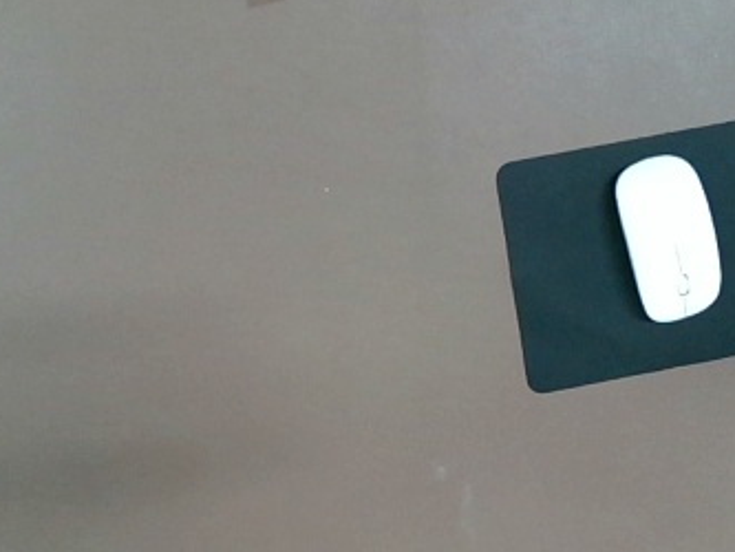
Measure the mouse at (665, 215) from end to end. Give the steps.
Actual size ≈ 11.1 cm
Endpoints: (651, 156), (690, 317)
Size in the image = √((690 - 651)² + (317 - 156)²) = 166 px
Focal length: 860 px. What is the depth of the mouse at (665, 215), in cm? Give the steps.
Distance = focal length · actual size / size in the image = 860 · 11.1 / 166 = 57.5 cm
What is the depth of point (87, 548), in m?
0.605
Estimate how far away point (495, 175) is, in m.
0.568
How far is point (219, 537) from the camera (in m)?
0.609
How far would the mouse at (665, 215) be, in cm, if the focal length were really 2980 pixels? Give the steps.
Distance = focal length · actual size / size in the image = 2980 · 11.1 / 166 = 199.3 cm
